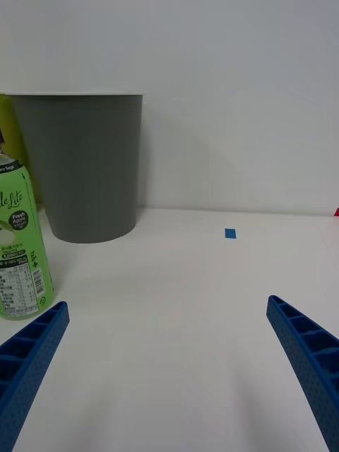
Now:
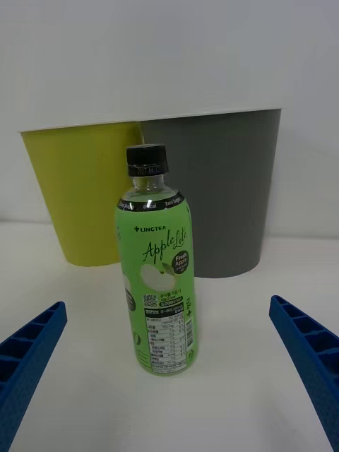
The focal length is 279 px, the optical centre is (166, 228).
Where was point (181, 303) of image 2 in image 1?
[25, 255]
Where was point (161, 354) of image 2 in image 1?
[11, 301]
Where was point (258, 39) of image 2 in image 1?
[131, 28]
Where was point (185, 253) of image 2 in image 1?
[22, 212]
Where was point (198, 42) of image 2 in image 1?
[76, 21]
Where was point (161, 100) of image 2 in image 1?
[45, 75]
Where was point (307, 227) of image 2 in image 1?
[181, 201]
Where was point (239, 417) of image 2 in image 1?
[72, 341]
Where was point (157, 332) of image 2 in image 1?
[4, 281]
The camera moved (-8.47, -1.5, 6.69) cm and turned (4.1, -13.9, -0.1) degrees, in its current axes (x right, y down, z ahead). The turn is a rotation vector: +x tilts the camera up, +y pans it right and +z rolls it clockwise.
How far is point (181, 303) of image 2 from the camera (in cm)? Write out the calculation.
Match in image 1: (25, 255)
Lens distortion: small
With the camera's turn undone = (25, 255) rotated by (-4.1, 13.9, 0.1) degrees = (101, 272)
Parallax in x = 101 - 181 = -80 px
Pixels from centre = 101 - 166 = -65 px
Depth = (focal length × move right - pixels from centre × move ahead) / parallax = (279 × (-8.47) - (-65) × 6.69) / (-80) = (-2363.13 - (-434.85)) / (-80) = -1928.28 / (-80) = 24.1 cm
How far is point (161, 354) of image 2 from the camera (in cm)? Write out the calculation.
Match in image 1: (11, 301)
Lens distortion: small
With the camera's turn undone = (11, 301) rotated by (-4.1, 13.9, 0.1) degrees = (88, 315)
Parallax in x = 88 - 161 = -73 px
Pixels from centre = 88 - 166 = -78 px
Depth = (focal length × move right - pixels from centre × move ahead) / parallax = (279 × (-8.47) - (-78) × 6.69) / (-73) = (-2363.13 - (-521.82)) / (-73) = -1841.31 / (-73) = 25.2 cm
